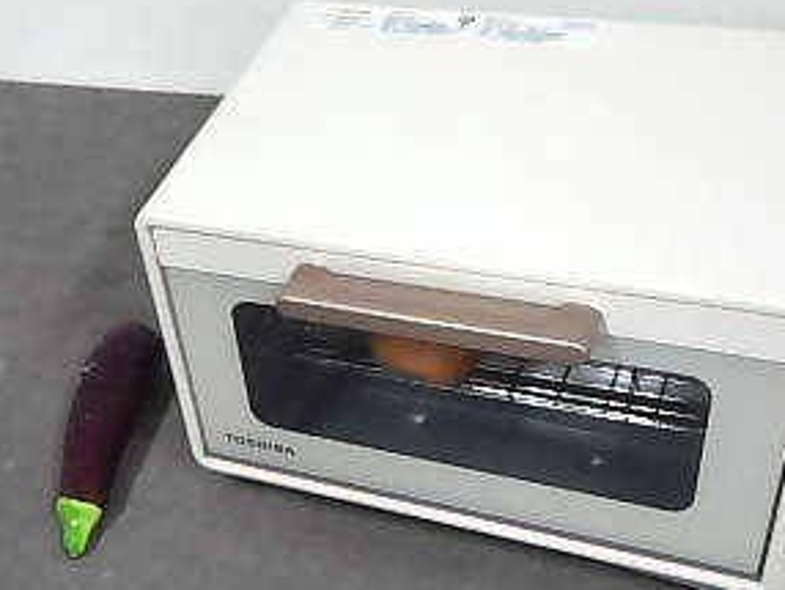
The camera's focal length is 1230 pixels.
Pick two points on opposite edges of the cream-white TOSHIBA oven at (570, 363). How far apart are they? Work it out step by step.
True size ≈ 26.7 cm
Edge pixels: (557, 548), (594, 23)
Size in pixels = sqrt((594 - 557)^2 + (548 - 23)^2) = 526 px
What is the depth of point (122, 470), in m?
0.734
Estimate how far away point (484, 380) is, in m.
0.577
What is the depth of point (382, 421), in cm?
62.6
